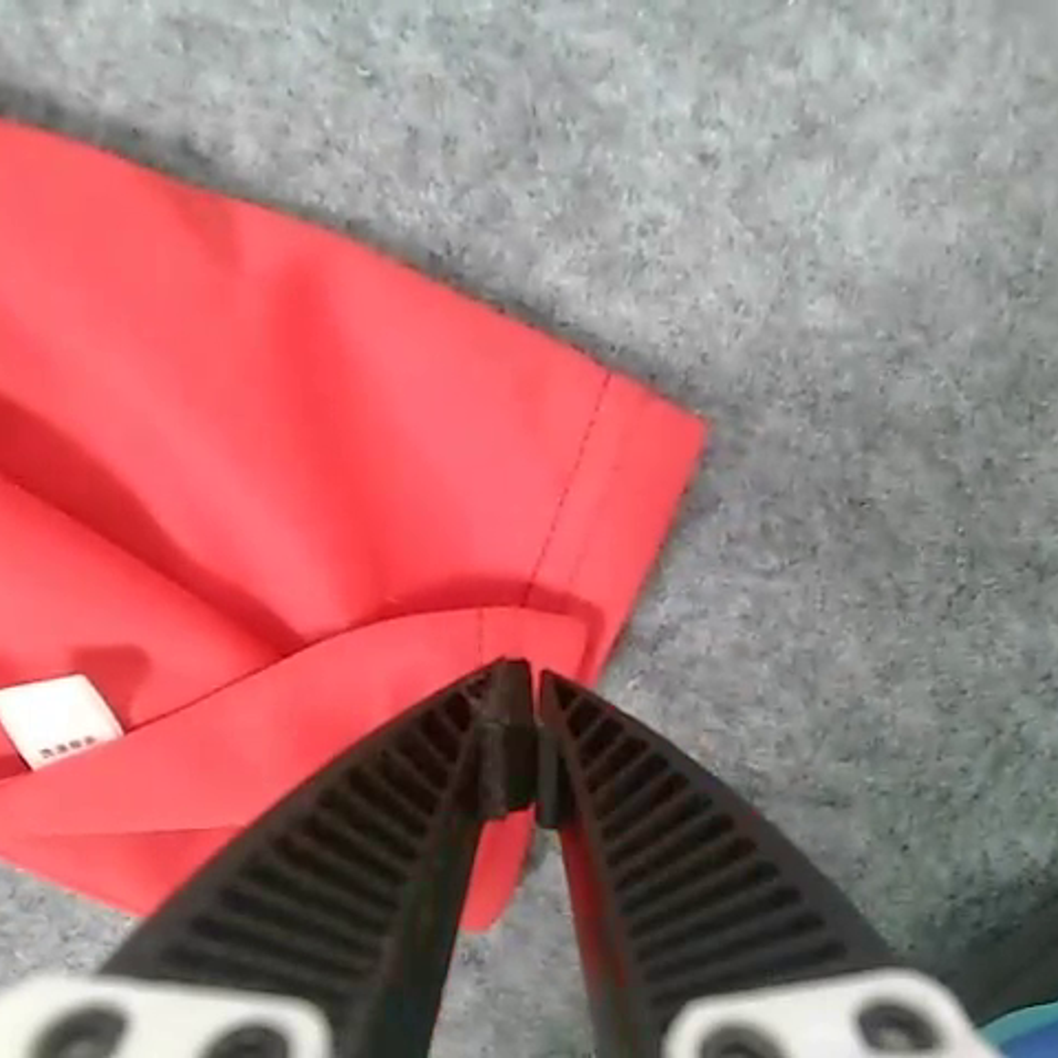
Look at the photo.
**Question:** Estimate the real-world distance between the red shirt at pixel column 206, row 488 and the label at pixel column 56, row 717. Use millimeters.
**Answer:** 45 mm.

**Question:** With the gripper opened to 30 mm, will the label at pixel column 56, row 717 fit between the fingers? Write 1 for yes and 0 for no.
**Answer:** 1

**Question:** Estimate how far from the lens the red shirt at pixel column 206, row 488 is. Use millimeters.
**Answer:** 155 mm.

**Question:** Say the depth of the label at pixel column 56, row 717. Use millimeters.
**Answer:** 161 mm.

